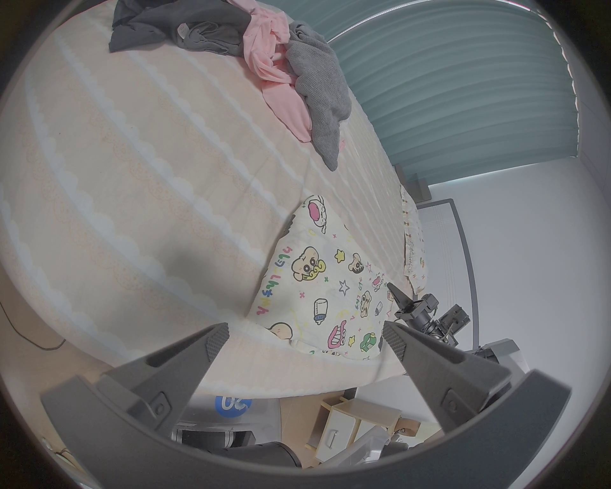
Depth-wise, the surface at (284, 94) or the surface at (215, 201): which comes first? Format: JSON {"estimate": "surface at (215, 201)"}
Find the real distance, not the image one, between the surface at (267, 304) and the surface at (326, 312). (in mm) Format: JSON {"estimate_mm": 84}
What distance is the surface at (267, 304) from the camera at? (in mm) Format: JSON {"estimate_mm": 167}
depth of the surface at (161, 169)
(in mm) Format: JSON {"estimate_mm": 121}
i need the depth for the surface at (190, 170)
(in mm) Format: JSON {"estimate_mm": 144}
